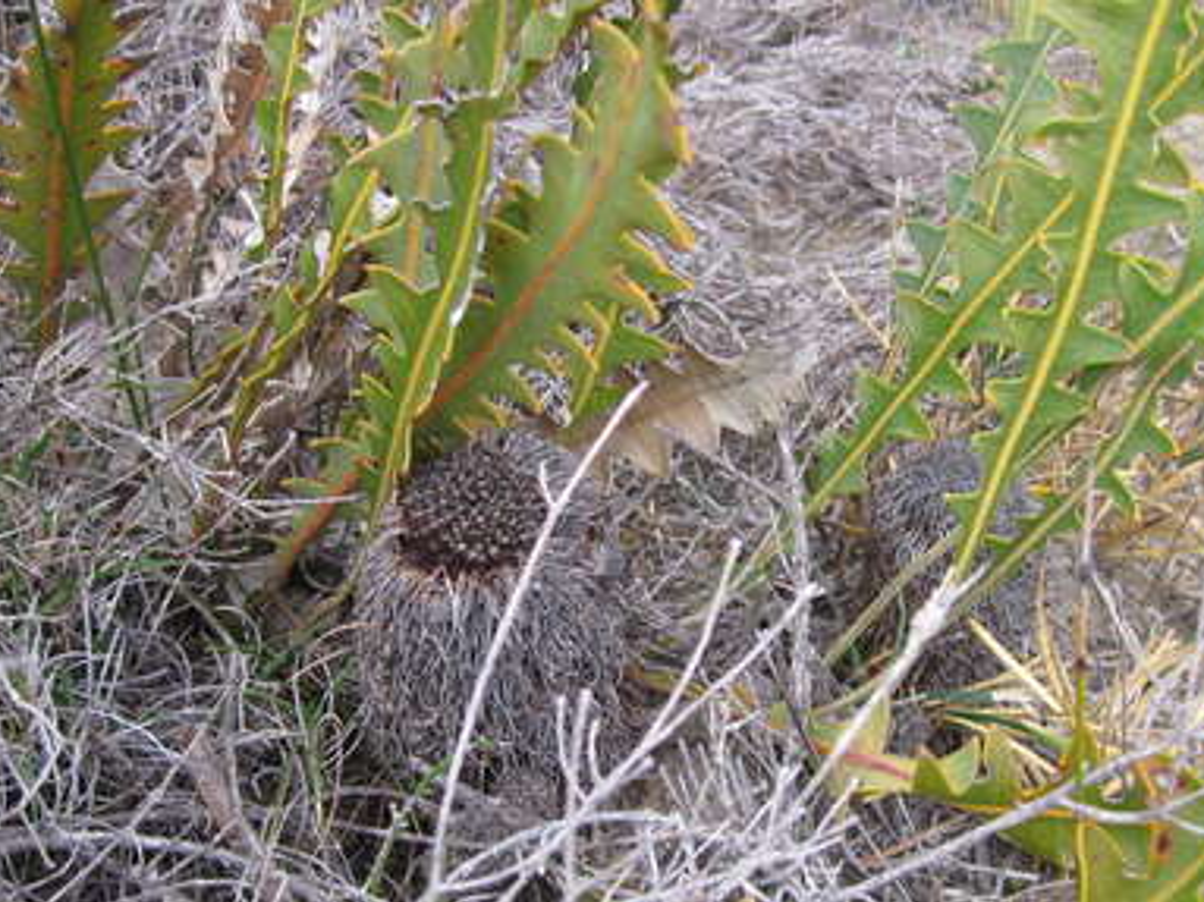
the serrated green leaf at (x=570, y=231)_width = 5.3 centimeters
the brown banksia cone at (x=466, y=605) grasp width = 8.5 centimeters
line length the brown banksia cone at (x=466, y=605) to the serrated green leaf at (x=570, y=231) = 12.2 centimeters
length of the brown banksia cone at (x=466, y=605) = 12.4 centimeters
